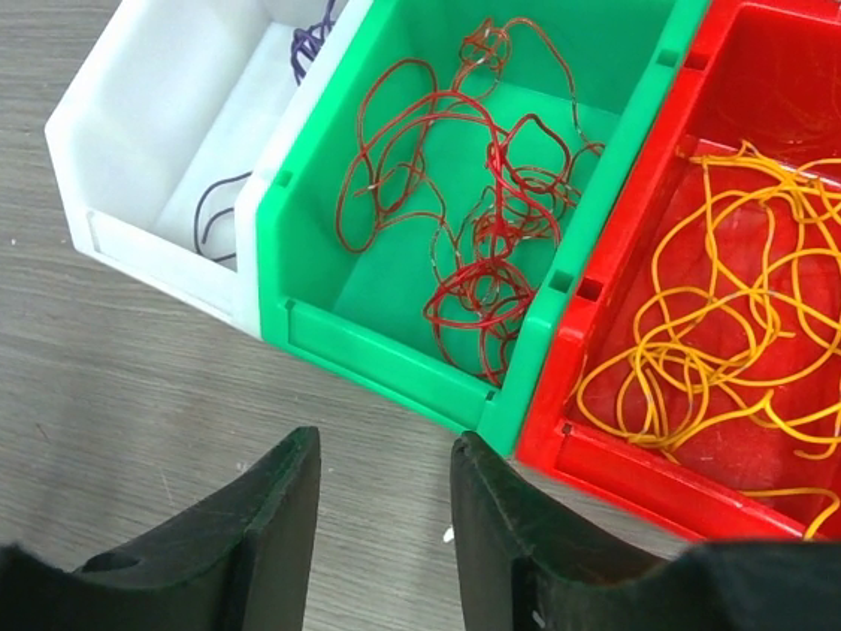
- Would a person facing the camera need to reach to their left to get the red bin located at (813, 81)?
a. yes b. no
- a
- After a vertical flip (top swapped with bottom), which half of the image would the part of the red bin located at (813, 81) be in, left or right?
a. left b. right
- b
